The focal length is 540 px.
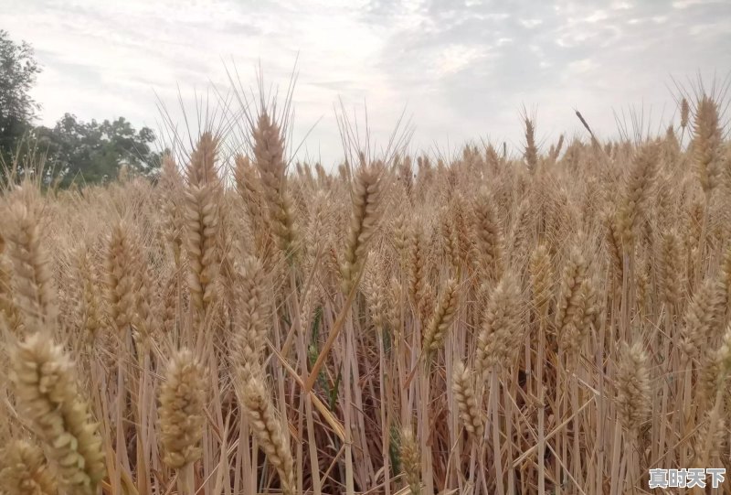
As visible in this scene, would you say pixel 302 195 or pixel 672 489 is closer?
pixel 672 489

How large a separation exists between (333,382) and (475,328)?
0.85m

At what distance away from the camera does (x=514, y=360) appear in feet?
7.05

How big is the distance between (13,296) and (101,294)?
456 millimetres

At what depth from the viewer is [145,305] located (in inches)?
57.7

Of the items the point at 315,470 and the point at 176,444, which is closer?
the point at 176,444

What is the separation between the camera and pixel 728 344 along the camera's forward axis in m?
1.56

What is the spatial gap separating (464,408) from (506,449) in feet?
3.10

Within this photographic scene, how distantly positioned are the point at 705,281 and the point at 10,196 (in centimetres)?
215

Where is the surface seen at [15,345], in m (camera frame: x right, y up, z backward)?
(-0.61, -0.17, -0.94)

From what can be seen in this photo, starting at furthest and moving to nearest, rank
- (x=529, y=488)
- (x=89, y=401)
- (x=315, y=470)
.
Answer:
1. (x=529, y=488)
2. (x=315, y=470)
3. (x=89, y=401)

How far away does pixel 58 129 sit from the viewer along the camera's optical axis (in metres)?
29.9

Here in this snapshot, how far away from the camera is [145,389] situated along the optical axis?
1439 mm

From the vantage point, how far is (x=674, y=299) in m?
2.12

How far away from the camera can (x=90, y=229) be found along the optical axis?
2.21 m

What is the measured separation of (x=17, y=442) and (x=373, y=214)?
90 centimetres

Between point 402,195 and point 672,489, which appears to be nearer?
point 672,489

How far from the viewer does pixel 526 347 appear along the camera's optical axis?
7.70ft

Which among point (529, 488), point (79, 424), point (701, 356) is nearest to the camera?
point (79, 424)

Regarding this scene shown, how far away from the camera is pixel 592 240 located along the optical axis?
6.49 ft

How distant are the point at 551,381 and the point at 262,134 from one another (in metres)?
2.14

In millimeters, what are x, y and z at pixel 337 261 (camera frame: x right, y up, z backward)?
(-112, -55, -2164)

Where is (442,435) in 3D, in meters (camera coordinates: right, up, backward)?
(0.36, -0.87, -2.50)
